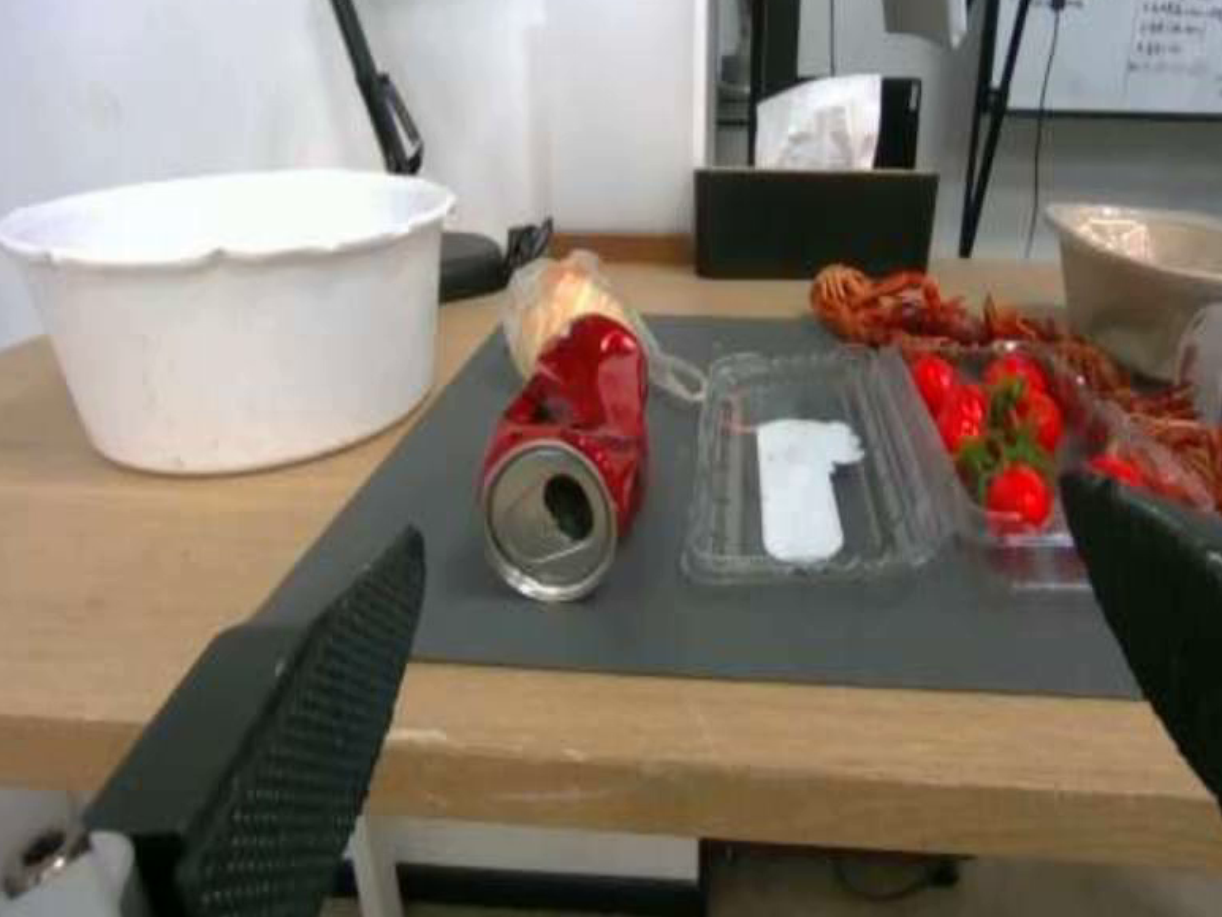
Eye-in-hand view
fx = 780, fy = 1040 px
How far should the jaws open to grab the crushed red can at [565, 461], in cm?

6.1

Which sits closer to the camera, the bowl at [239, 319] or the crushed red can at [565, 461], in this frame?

crushed red can

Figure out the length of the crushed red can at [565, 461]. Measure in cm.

12.9

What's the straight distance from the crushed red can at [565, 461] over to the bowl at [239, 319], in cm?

19.7

